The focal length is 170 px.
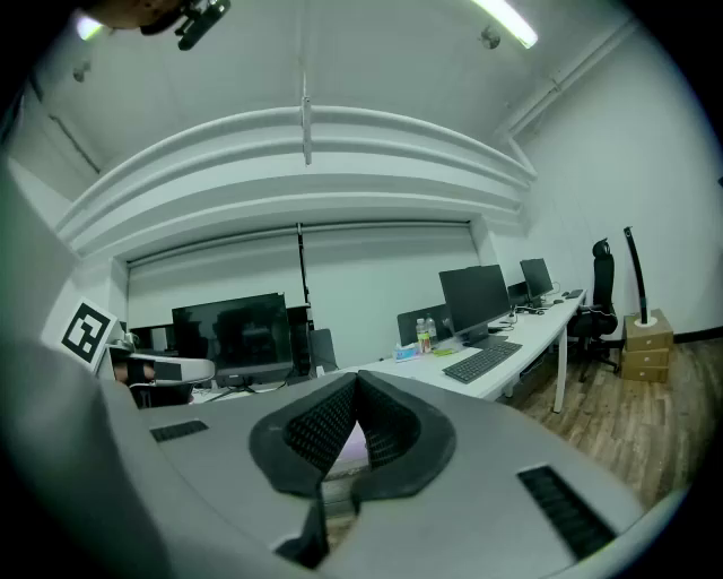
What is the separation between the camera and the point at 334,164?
1.064 metres

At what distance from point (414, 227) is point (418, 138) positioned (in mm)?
807

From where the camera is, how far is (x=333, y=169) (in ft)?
3.472

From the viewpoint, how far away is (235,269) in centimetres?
111.1

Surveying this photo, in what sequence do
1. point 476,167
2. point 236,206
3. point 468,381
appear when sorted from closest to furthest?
point 468,381 → point 236,206 → point 476,167

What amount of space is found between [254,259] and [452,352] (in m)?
1.438

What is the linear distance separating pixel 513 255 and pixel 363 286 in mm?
1734

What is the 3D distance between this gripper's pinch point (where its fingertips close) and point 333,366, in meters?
0.867

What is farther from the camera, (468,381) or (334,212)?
(334,212)

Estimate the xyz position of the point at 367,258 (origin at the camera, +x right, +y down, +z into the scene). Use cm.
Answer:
(6.6, -22.4, 133.4)

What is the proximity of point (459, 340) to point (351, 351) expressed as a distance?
2.393 feet

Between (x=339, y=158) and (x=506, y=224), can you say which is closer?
(x=339, y=158)

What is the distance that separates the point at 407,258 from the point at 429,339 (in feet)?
2.436

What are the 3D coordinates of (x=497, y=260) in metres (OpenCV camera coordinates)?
(1.366, -0.257, 1.407)

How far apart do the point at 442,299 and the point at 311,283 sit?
110.8 cm

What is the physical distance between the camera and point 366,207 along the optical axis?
46.86 inches

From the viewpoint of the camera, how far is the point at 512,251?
1505 millimetres

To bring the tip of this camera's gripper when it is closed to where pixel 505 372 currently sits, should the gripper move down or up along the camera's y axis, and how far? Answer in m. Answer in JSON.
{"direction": "down", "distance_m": 0.259}

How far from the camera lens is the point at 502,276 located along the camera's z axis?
90.5 centimetres

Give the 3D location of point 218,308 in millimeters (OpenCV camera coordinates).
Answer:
(-663, 101, 668)

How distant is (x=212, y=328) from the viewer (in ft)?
2.124

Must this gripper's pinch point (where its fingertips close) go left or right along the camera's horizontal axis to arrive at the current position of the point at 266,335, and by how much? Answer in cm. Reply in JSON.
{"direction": "left", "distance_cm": 41.7}

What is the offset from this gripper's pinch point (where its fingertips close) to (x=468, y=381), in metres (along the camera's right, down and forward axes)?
(0.387, 0.278, 0.384)

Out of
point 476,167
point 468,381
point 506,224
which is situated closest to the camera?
point 468,381

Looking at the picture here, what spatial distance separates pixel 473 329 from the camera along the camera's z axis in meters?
0.850

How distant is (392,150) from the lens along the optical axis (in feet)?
3.027

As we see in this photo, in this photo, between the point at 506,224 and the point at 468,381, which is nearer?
the point at 468,381
